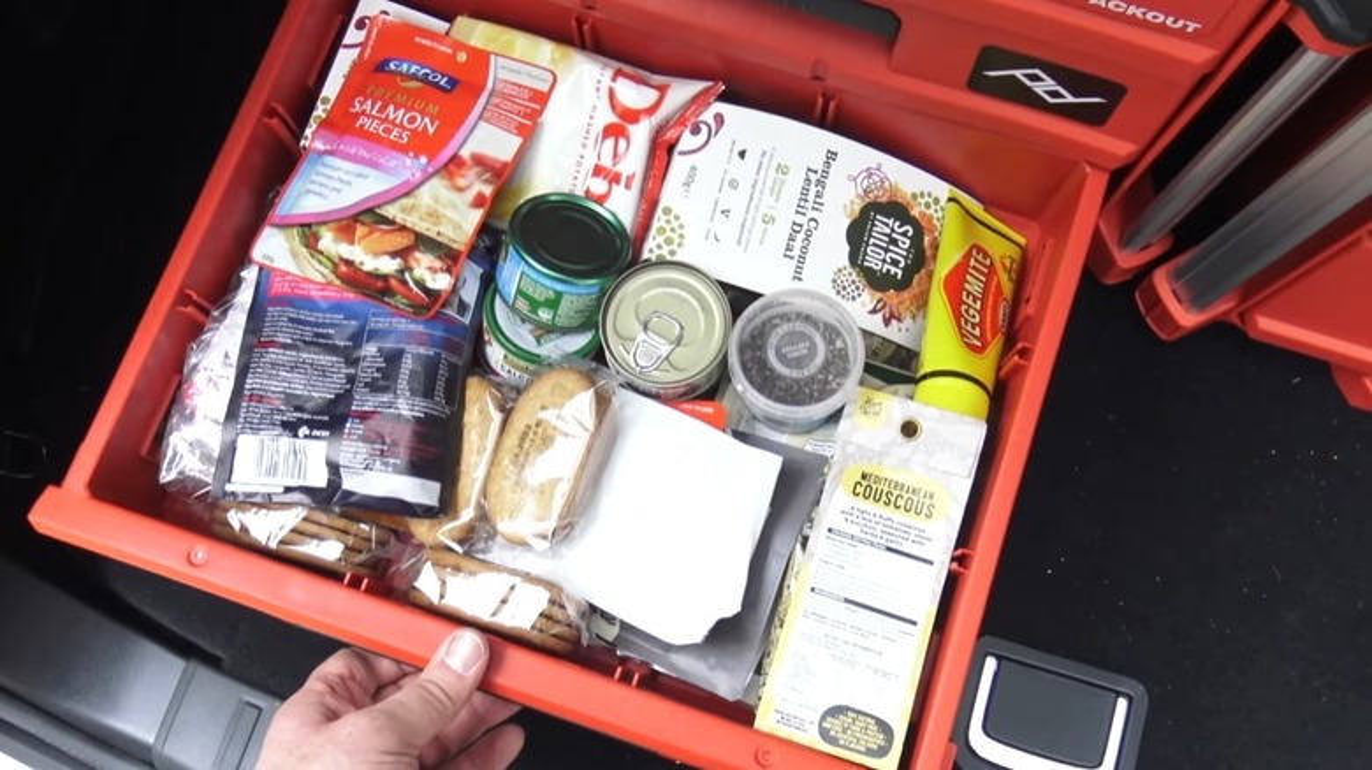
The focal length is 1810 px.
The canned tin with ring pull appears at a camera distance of 904 millimetres.
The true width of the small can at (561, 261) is 66 millimetres.
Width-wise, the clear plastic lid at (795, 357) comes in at 72 millimetres.
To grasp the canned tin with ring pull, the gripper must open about 65 millimetres.
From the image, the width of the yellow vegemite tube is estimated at 41 millimetres.
